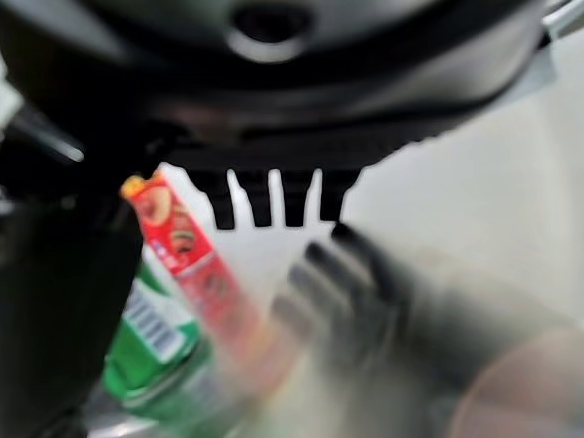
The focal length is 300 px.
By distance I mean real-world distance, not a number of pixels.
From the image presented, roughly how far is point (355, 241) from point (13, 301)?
0.15m

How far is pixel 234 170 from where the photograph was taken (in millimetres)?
89

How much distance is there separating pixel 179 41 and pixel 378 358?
0.374ft

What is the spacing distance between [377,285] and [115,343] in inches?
5.25

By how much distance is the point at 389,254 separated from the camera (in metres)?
0.15

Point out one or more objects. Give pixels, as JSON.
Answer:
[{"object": "red can", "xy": [182, 257]}, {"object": "green can", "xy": [158, 347]}]

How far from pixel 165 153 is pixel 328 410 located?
10.1 cm

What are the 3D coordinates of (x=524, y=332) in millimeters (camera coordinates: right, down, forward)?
(74, 36, 96)

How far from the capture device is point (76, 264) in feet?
0.23

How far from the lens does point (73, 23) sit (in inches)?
2.00

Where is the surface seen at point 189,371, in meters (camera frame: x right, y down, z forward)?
(-0.053, 0.079, 0.151)

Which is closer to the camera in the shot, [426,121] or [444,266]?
[426,121]

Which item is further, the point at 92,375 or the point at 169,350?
the point at 169,350

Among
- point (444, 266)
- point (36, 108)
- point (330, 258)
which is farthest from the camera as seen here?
point (330, 258)

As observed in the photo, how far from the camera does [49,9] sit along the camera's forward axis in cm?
5.0

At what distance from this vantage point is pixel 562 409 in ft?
0.26

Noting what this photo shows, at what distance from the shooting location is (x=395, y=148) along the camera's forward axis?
0.08 meters

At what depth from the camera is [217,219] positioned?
124 millimetres
